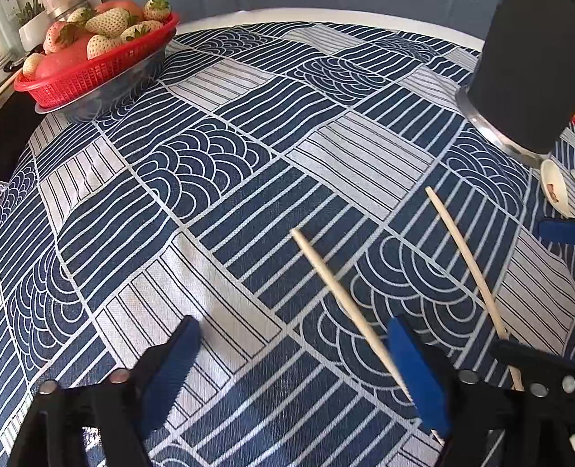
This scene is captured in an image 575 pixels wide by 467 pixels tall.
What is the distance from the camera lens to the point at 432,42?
0.939 ft

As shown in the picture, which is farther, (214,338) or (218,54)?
(218,54)

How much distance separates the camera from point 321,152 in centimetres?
16.7

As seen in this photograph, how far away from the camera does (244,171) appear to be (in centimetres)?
16.2

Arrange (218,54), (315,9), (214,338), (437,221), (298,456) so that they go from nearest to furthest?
1. (298,456)
2. (214,338)
3. (437,221)
4. (218,54)
5. (315,9)

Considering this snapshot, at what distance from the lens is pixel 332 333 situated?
0.377ft

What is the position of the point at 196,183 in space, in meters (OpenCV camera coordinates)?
(-0.054, -0.030, 0.158)

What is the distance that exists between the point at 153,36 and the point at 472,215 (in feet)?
0.885

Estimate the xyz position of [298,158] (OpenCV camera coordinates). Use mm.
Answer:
(6, -46, 166)

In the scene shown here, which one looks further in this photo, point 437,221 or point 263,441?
point 437,221

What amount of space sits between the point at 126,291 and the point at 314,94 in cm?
18.9

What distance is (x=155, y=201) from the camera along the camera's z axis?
0.503 feet

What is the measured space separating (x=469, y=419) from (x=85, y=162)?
266 millimetres

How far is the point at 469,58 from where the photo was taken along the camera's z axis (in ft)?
0.910

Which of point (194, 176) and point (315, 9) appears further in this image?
point (315, 9)

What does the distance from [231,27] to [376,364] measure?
39.9 cm

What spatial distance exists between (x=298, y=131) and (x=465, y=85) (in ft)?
0.712

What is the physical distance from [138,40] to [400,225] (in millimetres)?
231

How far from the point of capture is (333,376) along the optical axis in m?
0.106

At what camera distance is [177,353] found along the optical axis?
0.088m

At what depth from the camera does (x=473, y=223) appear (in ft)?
0.464

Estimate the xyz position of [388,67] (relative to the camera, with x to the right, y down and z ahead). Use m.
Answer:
(0.101, -0.170, 0.234)

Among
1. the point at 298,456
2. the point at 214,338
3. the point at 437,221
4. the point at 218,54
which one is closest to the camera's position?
the point at 298,456
